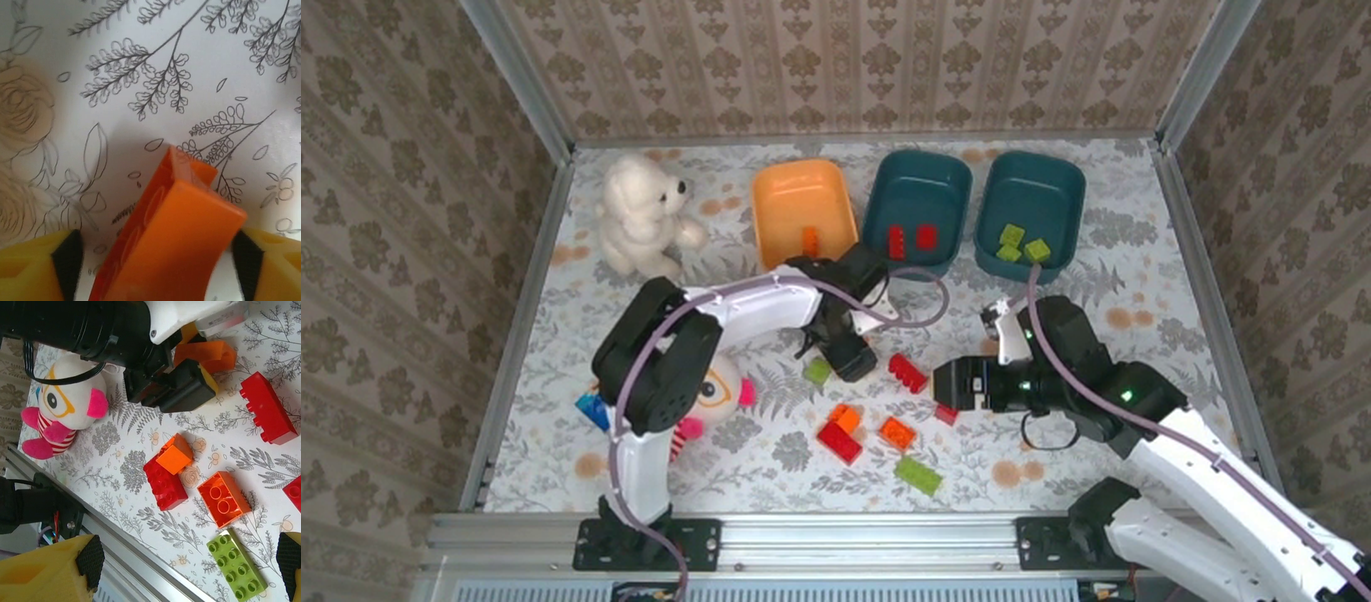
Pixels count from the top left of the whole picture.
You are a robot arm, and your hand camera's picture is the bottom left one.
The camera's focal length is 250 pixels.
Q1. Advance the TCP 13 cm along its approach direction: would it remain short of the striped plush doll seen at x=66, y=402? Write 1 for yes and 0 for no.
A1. 1

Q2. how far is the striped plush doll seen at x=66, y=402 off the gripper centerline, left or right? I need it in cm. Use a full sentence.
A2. Relative to the jaws, the side-to-side position of the striped plush doll seen at x=66, y=402 is 17.1 cm to the left.

